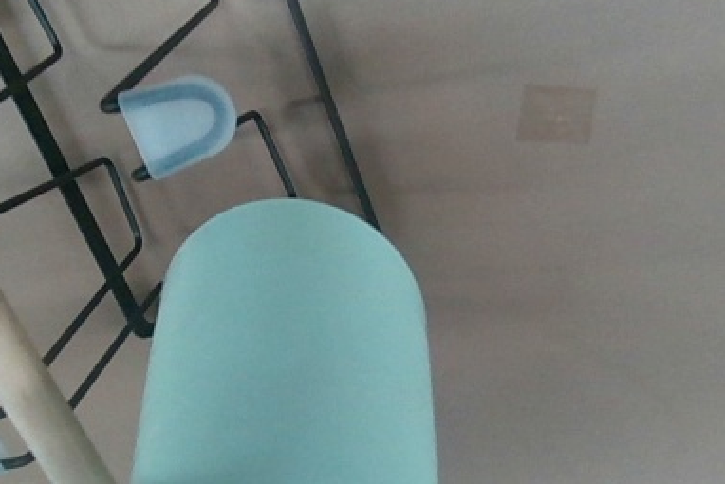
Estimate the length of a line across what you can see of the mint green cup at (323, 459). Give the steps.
Real size ≈ 5.9 cm
Opposite edges: (138, 438), (436, 473)
Apparent size = √((436 - 138)² + (473 - 438)²) = 300 px
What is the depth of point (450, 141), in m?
0.315
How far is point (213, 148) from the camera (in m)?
0.173
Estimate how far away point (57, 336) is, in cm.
37.9
